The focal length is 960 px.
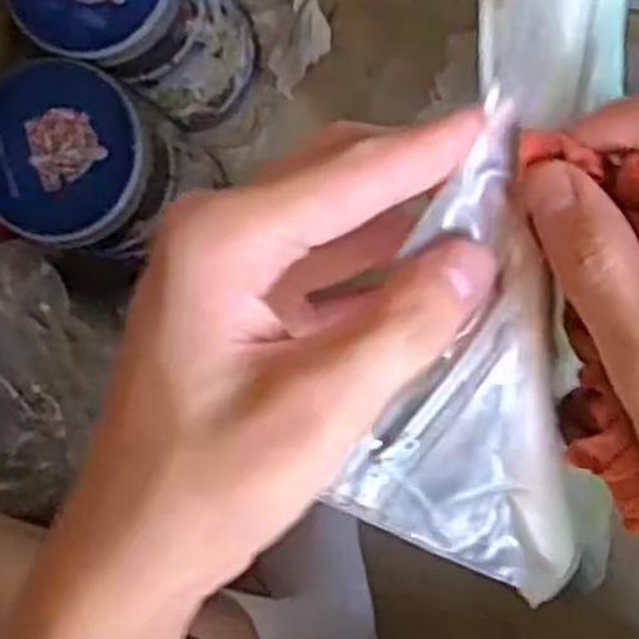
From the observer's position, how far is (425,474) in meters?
0.266

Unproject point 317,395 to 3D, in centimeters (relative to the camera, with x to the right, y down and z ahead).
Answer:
(0.0, 1.8, 22.7)

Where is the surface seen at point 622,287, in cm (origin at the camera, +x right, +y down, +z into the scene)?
(7.2, -0.8, 22.3)

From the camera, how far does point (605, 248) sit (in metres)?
0.228

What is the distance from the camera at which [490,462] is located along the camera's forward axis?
271 mm

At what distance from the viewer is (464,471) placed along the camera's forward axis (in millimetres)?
268

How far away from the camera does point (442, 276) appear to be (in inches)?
9.53

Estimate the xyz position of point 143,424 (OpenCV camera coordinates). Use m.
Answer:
(-0.039, 0.025, 0.232)

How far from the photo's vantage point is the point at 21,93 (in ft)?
2.327

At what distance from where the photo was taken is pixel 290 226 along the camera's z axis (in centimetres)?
23.9

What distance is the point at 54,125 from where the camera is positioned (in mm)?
677

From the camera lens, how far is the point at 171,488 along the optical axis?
229 millimetres

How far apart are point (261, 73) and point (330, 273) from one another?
0.551 metres
